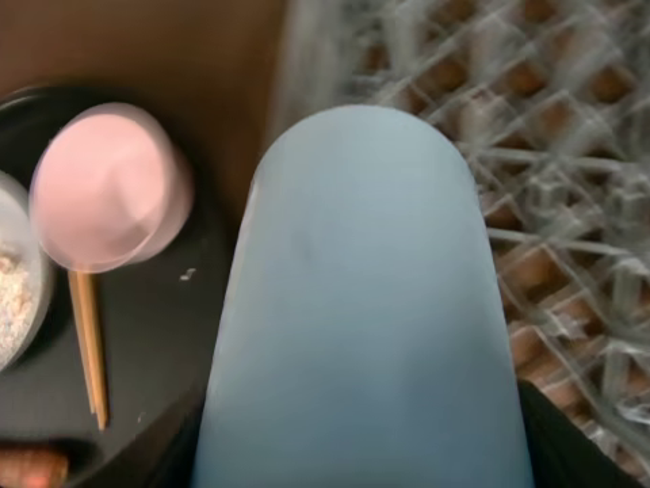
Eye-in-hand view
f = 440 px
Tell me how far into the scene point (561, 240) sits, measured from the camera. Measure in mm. Looks like 278 mm.
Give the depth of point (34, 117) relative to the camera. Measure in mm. 417 mm, roughly.
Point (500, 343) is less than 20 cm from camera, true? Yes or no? yes
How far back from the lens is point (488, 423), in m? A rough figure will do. That's 0.07 m.
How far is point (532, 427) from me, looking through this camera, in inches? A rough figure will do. 3 in or so.
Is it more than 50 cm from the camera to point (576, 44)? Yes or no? no
